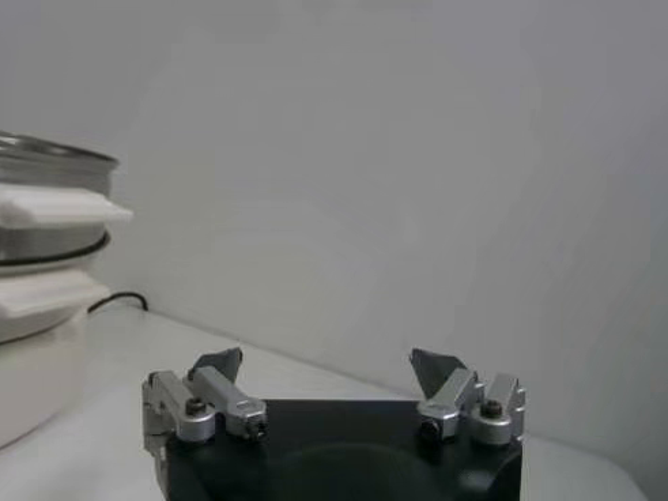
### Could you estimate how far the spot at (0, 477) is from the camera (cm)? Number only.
29.1

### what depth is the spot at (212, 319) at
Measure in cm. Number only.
61.7

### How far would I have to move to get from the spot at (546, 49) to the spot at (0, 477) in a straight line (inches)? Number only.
24.1

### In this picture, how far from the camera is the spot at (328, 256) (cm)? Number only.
56.5

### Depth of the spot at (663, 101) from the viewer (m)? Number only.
0.459

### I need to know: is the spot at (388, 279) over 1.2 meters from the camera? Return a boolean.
false

